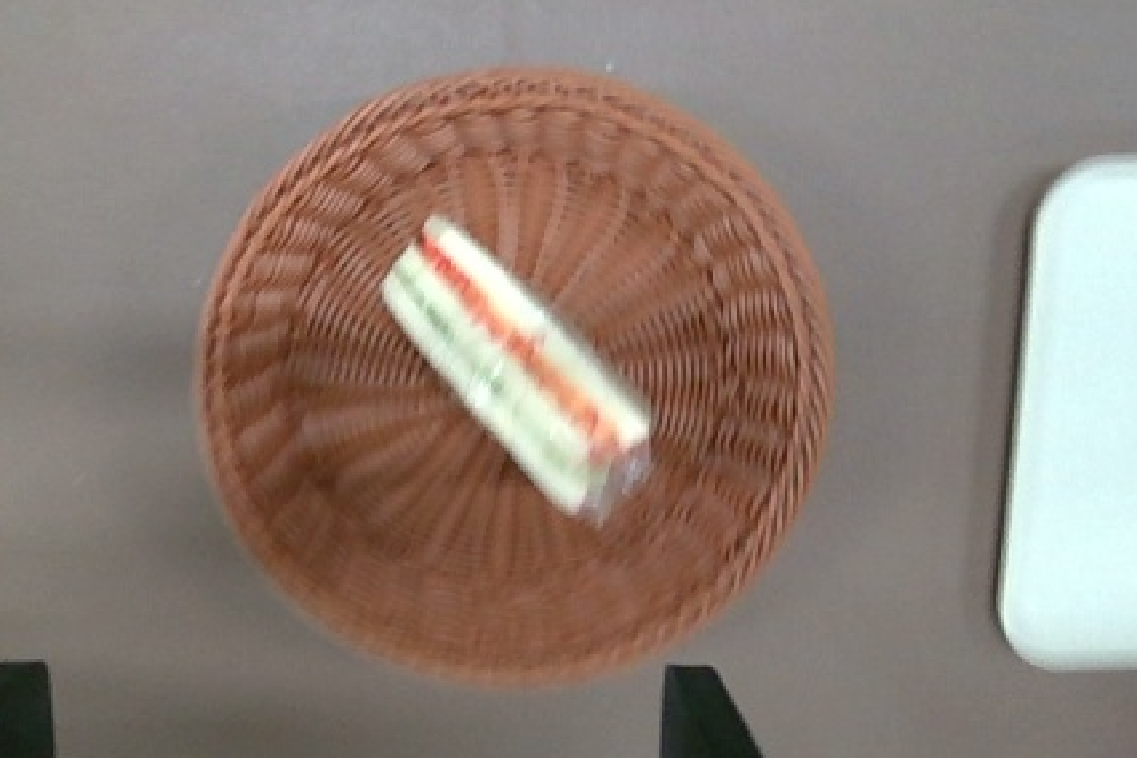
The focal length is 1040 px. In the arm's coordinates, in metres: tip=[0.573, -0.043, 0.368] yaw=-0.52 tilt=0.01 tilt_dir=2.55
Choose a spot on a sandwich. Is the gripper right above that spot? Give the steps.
Sandwich: at (519, 366)
Going straight down, the gripper lands at: (419, 352)
Offset right in the picture ≈ 0.042 m
Offset up in the picture ≈ -0.001 m
Picture right, in the arm's axes = (cos(yaw), sin(yaw)) = (cos(-0.52), sin(-0.52)) = (0.868, -0.497)
Picture up, in the arm's axes = (-sin(yaw), cos(yaw)) = (0.497, 0.868)
Move = offset right × picture right + offset up × picture up = 0.042 × (0.868, -0.497) + (-0.001) × (0.497, 0.868) = (0.036, -0.022) m
Target = tip + move = (0.573, -0.043) + (0.036, -0.022) = (0.609, -0.065) m
Length of the move = √(0.036² + (-0.022)²) = 0.042 m
Lined up (within 0.02 m)? 0.042 ≥ 0.02, so no
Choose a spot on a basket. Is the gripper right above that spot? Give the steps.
Basket: at (305, 468)
Going straight down, the gripper lands at: (419, 352)
Offset right in the picture ≈ -0.060 m
Offset up in the picture ≈ -0.067 m
Picture right, in the arm's axes = (cos(yaw), sin(yaw)) = (cos(-0.52), sin(-0.52)) = (0.868, -0.497)
Picture up, in the arm's axes = (-sin(yaw), cos(yaw)) = (0.497, 0.868)
Move = offset right × picture right + offset up × picture up = -0.060 × (0.868, -0.497) + (-0.067) × (0.497, 0.868) = (-0.085, -0.028) m
Target = tip + move = (0.573, -0.043) + (-0.085, -0.028) = (0.488, -0.071) m
Length of the move = √((-0.085)² + (-0.028)²) = 0.089 m
Lined up (within 0.02 m)? 0.089 ≥ 0.02, so no
